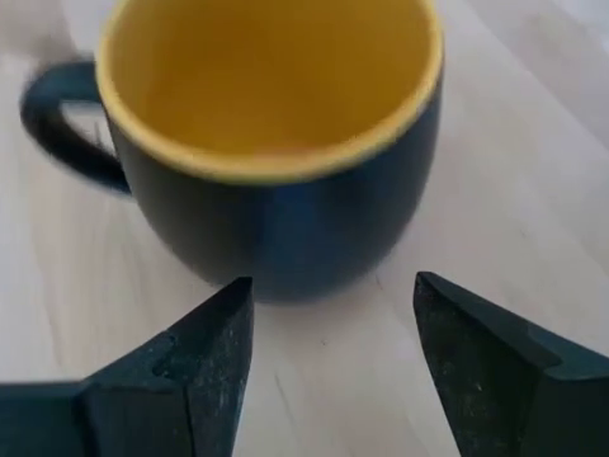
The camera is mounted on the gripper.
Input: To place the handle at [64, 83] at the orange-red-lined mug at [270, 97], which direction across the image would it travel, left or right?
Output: right
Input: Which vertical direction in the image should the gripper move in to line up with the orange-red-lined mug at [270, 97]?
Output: up
